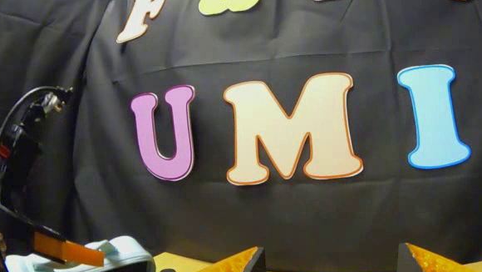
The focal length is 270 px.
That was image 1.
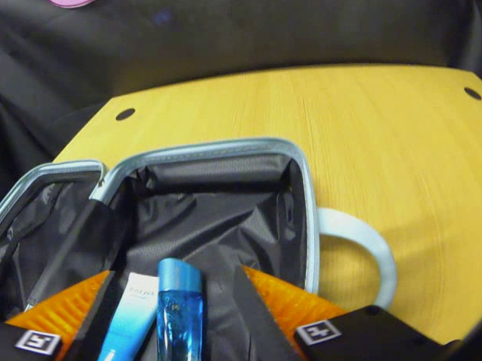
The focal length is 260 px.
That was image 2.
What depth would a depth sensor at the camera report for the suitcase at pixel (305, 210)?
Roughly 8.7 inches from the viewpoint.
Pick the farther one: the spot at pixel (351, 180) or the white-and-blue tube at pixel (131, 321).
The spot at pixel (351, 180) is more distant.
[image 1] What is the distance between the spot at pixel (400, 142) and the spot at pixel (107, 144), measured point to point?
Approximately 38.9 inches.
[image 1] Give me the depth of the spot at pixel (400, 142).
Somewhere near 22.9 inches.
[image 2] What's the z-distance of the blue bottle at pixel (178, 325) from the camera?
Close to 6.8 inches.
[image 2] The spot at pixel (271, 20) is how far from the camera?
I'd estimate 17.8 inches.
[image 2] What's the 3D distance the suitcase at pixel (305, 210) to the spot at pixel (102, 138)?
About 18.0 inches apart.
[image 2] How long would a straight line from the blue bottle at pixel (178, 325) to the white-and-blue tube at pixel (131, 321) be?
Just about 2.1 inches.
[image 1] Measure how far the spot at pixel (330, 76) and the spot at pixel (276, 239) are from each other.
About 21.2 inches apart.
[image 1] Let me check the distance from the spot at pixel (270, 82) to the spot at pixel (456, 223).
Roughly 27.0 inches in a straight line.
